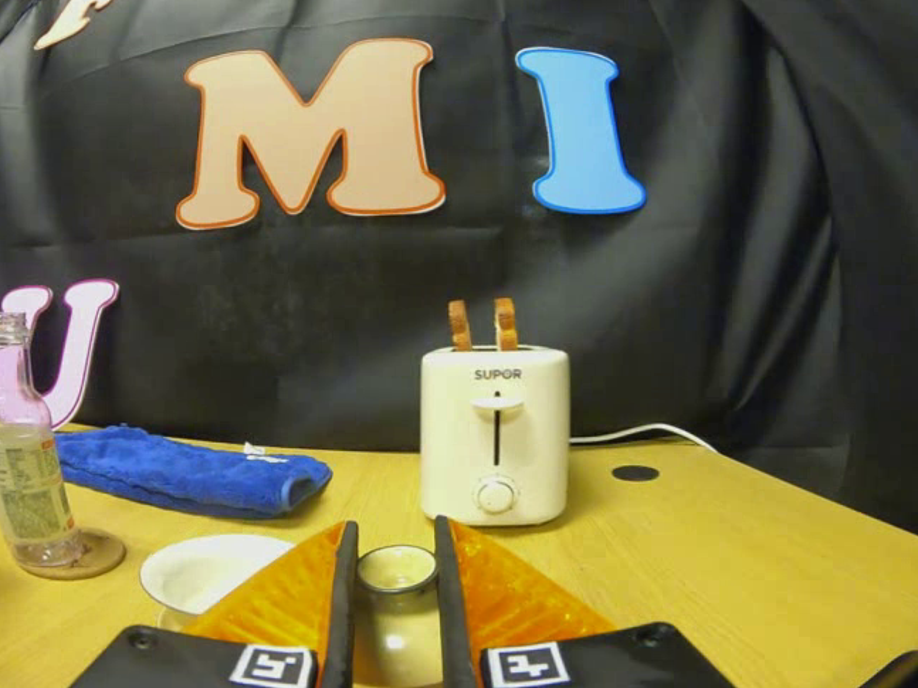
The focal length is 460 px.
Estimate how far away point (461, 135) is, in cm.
63.7
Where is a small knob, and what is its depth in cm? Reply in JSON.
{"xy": [493, 491], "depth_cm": 36.6}
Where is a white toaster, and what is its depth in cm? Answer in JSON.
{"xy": [493, 392], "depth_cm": 37.8}
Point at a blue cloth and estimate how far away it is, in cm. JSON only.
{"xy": [227, 484], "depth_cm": 39.3}
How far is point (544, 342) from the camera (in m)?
0.66
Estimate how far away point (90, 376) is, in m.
0.69
